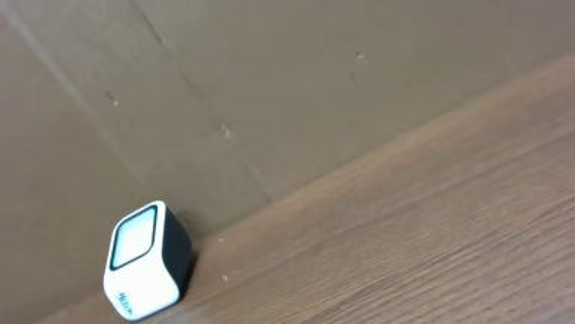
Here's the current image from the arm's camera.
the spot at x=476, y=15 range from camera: 552 mm
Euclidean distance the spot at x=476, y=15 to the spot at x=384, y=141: 179 mm
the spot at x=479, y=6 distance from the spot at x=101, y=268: 639 mm
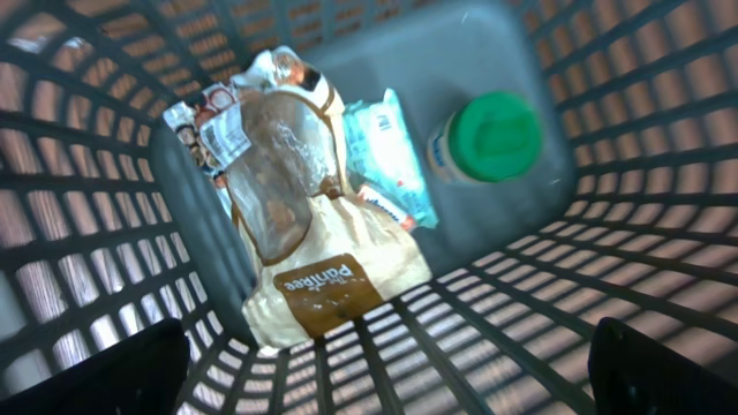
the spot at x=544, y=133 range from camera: 367 mm
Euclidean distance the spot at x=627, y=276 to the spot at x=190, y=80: 337 mm
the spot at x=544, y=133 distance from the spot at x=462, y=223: 122 mm
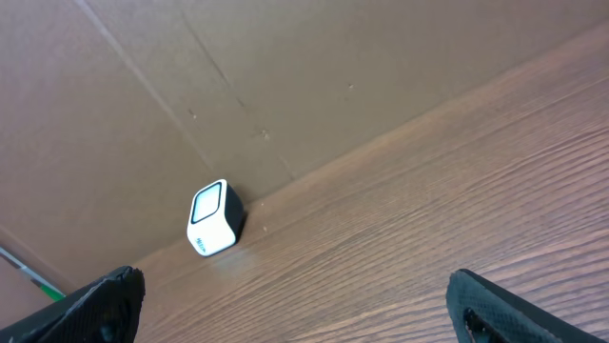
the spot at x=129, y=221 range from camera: 768 mm
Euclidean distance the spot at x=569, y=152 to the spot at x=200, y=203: 573 mm
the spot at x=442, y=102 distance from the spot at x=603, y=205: 349 mm
